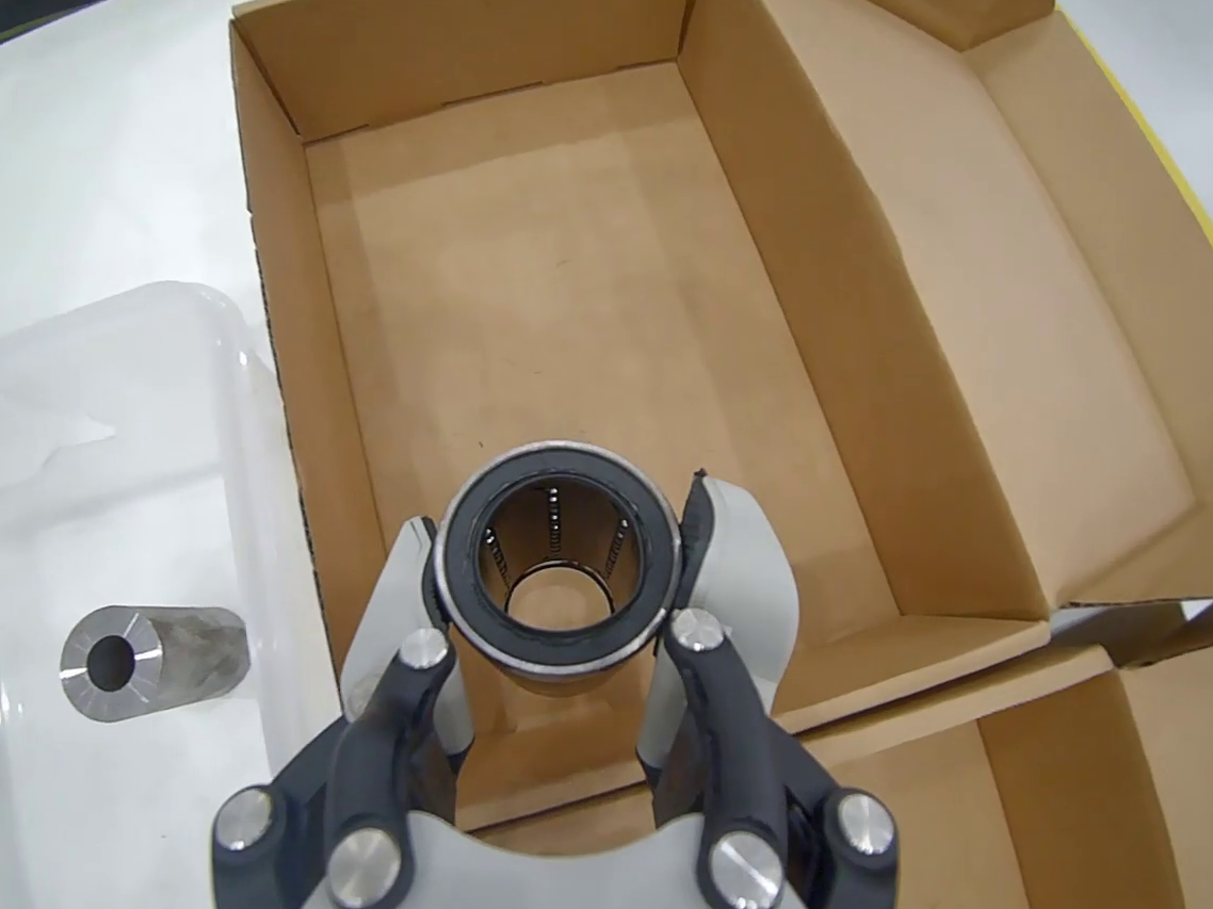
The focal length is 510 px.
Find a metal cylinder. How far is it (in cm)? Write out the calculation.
Pixel: (129, 662)
Opposite edges: (154, 607), (154, 711)
Size in the image = 711 - 607 = 104 px
Real size: about 3.4 cm
Distance from the camera = focal length * real size / size in the image = 510 * 3.4 / 104 = 16.7 cm
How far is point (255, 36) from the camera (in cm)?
19.7
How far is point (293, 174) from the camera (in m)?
0.224
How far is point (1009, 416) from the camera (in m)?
0.162
